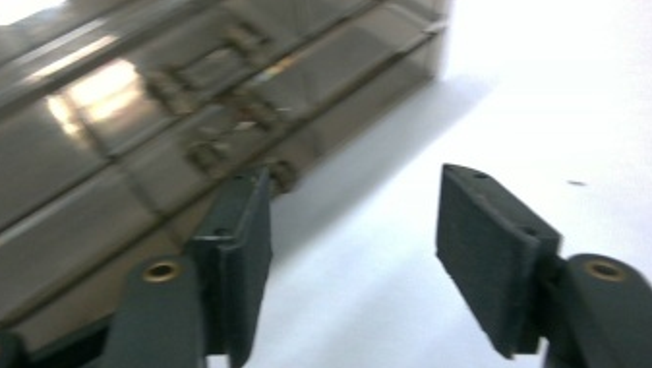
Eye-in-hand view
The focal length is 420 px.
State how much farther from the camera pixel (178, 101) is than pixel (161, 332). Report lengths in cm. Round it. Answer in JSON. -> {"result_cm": 5}
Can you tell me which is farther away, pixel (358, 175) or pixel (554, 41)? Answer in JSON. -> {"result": "pixel (554, 41)"}
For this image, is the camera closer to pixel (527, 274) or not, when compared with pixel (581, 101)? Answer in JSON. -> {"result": true}
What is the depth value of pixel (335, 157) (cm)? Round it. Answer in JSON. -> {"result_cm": 20}
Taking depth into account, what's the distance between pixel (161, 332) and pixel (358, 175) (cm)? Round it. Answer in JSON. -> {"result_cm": 15}
